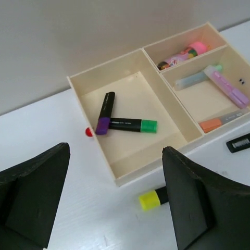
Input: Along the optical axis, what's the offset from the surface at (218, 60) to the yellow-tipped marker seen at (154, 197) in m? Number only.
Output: -0.102
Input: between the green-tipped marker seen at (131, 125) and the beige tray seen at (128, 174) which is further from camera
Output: green-tipped marker
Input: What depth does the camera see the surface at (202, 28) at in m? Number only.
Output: 0.457
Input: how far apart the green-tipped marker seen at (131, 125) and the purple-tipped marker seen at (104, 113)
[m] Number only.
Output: 0.059
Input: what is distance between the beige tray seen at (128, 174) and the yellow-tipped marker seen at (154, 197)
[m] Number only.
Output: 0.071
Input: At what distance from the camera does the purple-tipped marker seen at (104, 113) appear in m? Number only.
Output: 0.418
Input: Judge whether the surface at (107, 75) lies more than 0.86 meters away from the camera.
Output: no
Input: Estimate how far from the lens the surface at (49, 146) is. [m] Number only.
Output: 0.415
